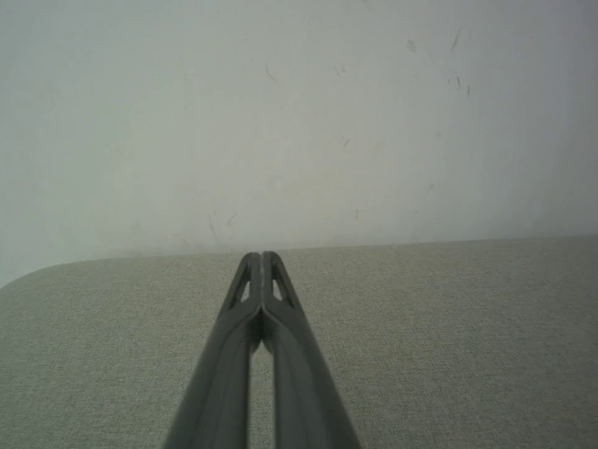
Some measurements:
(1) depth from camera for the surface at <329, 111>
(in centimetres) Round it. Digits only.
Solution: 47
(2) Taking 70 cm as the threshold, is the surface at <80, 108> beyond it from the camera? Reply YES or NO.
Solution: NO.
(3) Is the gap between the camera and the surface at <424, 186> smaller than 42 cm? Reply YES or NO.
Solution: NO.
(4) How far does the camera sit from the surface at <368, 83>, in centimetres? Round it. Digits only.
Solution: 45
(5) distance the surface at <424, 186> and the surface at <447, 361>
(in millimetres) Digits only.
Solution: 370
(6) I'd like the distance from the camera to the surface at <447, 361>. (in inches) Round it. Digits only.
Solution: 10
